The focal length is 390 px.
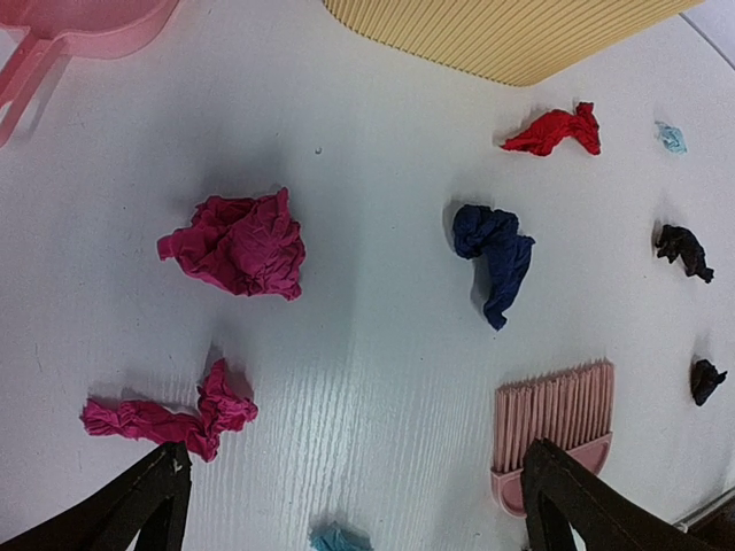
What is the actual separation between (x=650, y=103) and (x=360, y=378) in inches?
15.40

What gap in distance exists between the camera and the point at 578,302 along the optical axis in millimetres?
261

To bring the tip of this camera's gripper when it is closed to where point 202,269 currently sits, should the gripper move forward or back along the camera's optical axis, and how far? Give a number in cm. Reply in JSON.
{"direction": "forward", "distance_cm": 6.9}

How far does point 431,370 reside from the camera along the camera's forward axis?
0.230 metres

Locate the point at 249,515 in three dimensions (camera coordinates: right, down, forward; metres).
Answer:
(-0.065, 0.152, 0.201)

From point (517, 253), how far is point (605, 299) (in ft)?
0.362

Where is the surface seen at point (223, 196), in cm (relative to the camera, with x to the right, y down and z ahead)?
(-7.3, -3.9, 20.5)

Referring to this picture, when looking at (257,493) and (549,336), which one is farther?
(549,336)

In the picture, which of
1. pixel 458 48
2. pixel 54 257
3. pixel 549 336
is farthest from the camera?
pixel 549 336

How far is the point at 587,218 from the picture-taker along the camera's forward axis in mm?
266

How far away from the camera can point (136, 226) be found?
0.193 m

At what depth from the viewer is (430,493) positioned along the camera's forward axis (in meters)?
0.228

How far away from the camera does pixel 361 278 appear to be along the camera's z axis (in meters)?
0.222

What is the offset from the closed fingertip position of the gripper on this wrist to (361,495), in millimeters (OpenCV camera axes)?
(3, 90, 124)

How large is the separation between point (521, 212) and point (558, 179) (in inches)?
1.88

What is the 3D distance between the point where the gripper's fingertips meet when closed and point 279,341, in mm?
125

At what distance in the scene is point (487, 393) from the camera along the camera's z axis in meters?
0.239

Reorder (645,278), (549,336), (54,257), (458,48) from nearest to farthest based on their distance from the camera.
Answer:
(54,257) → (458,48) → (549,336) → (645,278)

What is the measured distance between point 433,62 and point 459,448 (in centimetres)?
26.0

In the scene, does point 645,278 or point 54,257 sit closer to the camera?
point 54,257

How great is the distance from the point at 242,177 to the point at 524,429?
0.813ft

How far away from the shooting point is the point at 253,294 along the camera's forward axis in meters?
0.189

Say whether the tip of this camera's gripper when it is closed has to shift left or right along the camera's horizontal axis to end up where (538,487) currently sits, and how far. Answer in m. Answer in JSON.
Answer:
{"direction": "right", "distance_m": 0.047}

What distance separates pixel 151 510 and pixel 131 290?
149mm

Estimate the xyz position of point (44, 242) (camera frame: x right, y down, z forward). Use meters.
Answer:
(-0.182, -0.015, 0.178)

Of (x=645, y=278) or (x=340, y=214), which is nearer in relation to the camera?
(x=340, y=214)

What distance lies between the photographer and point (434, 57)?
23.3 cm
